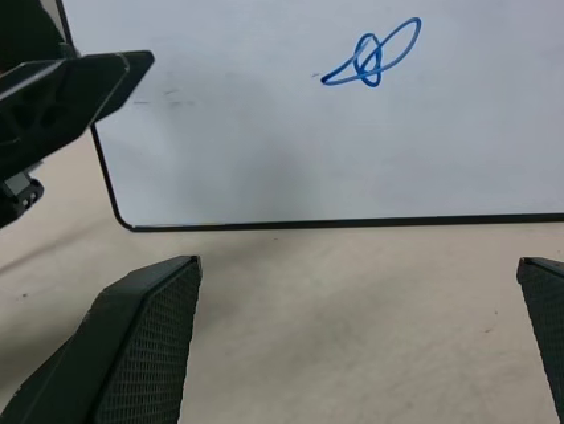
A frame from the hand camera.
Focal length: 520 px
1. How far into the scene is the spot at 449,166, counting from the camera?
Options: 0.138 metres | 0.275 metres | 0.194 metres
0.275 metres
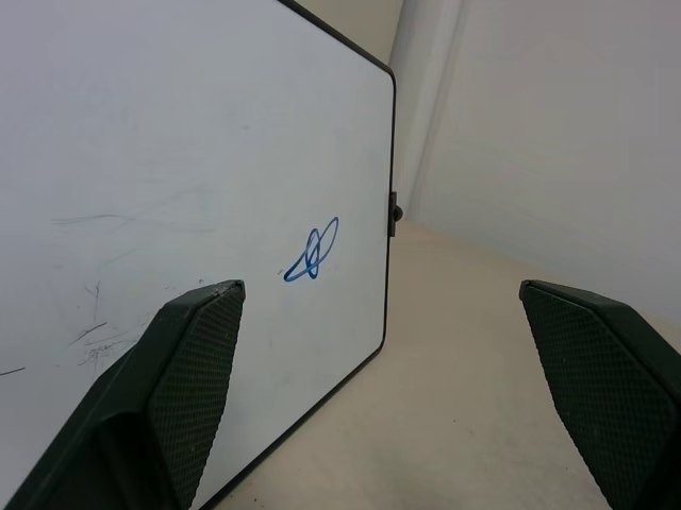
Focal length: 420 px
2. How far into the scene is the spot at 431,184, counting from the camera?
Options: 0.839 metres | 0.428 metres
0.839 metres
